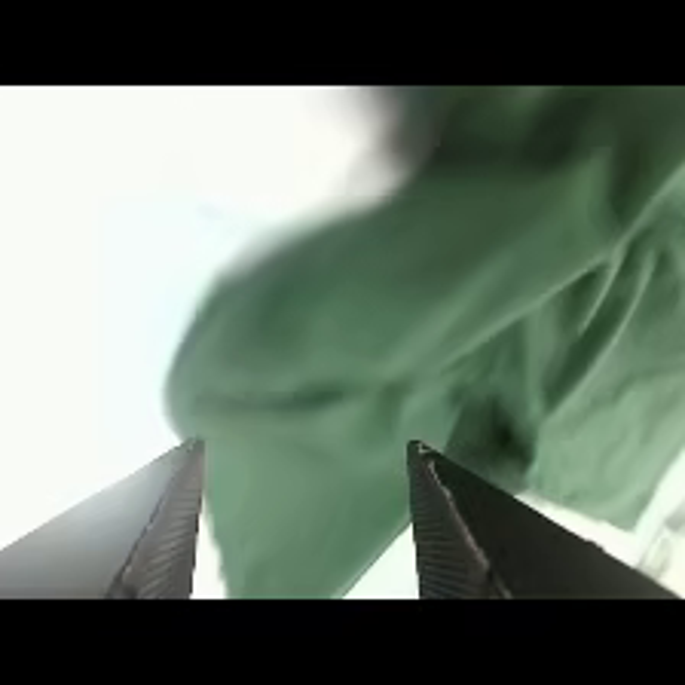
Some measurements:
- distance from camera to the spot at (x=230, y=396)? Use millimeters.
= 254
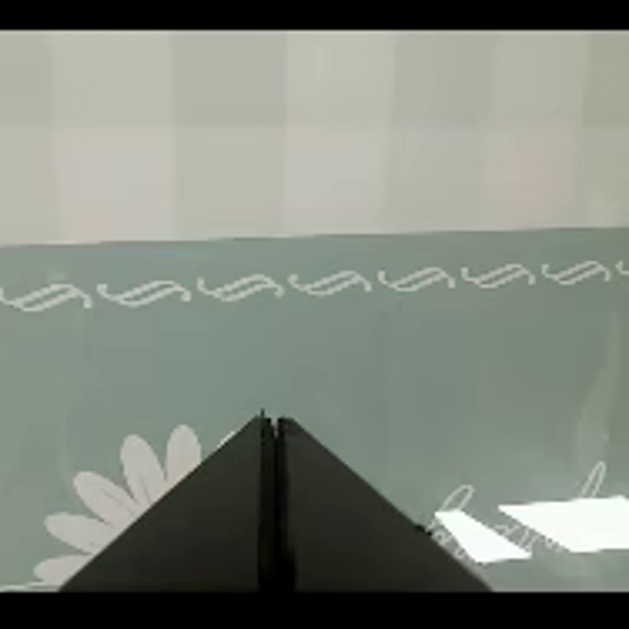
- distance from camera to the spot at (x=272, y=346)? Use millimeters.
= 307
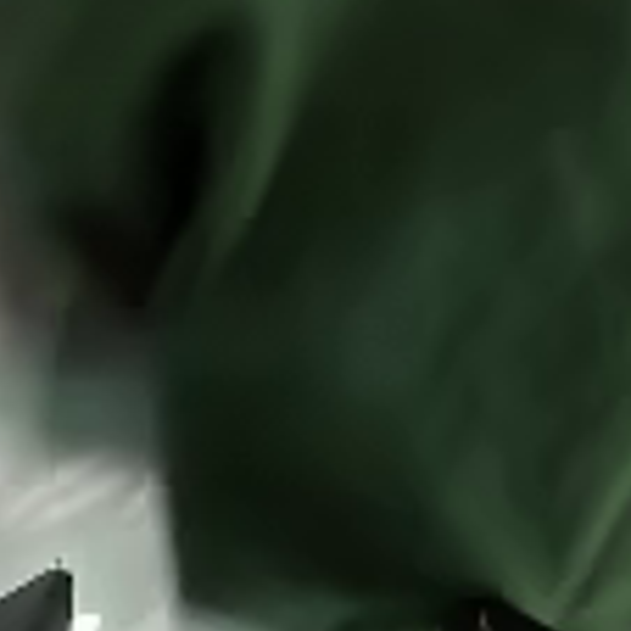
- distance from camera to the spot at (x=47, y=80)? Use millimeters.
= 159
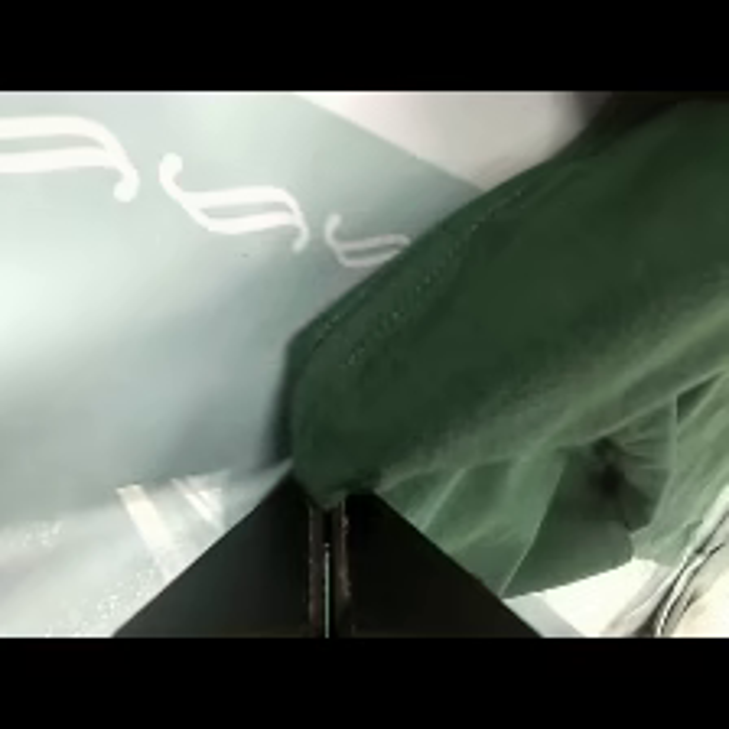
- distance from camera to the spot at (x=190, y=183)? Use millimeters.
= 118
